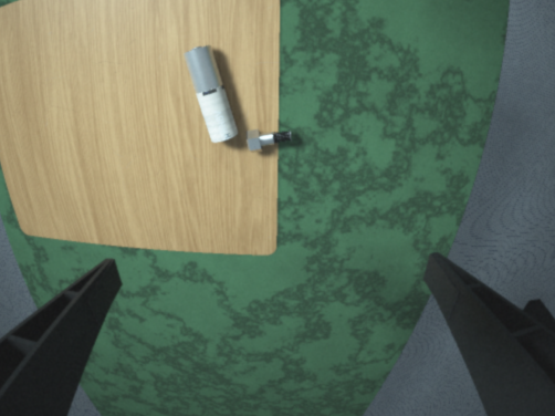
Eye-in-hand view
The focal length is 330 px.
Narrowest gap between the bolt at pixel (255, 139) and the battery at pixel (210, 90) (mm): 6 millimetres
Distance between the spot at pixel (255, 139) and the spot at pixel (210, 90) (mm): 50 millimetres
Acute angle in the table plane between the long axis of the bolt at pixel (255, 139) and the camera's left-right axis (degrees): 10 degrees
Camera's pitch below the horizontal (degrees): 61 degrees
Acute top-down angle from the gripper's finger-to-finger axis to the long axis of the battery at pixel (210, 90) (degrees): 75 degrees
